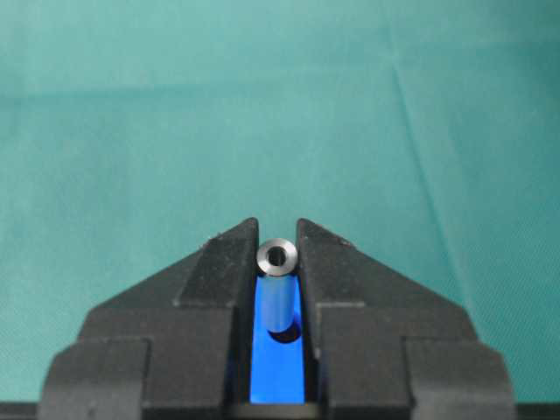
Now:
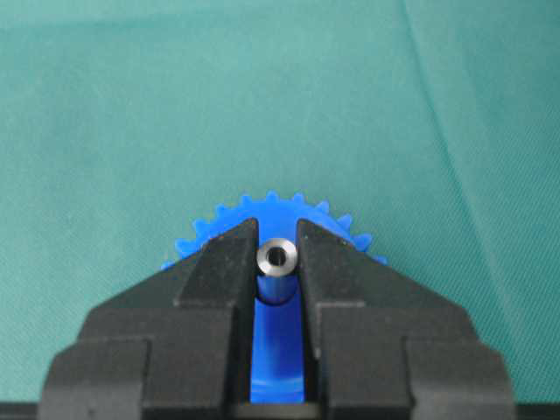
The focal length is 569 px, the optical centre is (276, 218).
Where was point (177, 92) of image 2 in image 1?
[201, 152]
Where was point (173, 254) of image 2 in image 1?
hidden
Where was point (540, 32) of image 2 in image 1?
[515, 104]
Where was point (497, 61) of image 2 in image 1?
[477, 130]
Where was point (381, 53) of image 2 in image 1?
[377, 121]
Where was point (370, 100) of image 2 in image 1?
[367, 162]
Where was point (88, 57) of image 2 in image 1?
[124, 120]
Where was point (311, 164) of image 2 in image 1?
[315, 217]
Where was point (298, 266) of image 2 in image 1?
on the gripper
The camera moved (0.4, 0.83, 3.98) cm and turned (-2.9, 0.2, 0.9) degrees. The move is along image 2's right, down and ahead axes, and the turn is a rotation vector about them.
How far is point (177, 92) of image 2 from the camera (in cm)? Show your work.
Same point in image 1: (201, 152)
Lens distortion: small
Corrected for the turn = (201, 152) rotated by (2.9, -0.2, -0.9) degrees = (197, 124)
Parallax in y = 124 - 92 = 32 px
Pixels from centre = 124 - 218 = -94 px
Depth = (focal length × move down - pixels from centre × move ahead) / parallax = (569 × 0.83 - (-94) × 3.98) / 32 = (472.27 - (-374.12)) / 32 = 846.39 / 32 = 26.4 cm
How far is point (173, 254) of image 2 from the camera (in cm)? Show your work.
Same point in image 1: hidden, so can't triangulate
Depth ≈ 22.7 cm
